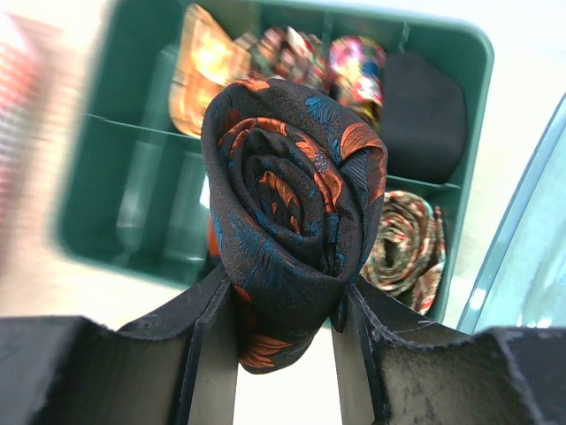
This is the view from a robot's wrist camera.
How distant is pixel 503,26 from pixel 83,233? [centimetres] Around 41.3 cm, point to point.
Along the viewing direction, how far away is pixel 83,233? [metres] Roughly 0.285 m from the viewpoint.
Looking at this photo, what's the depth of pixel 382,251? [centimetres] Roughly 27.9 cm.
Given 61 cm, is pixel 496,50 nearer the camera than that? Yes
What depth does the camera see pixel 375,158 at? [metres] Close to 0.108 m.
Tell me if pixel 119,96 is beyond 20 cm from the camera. Yes
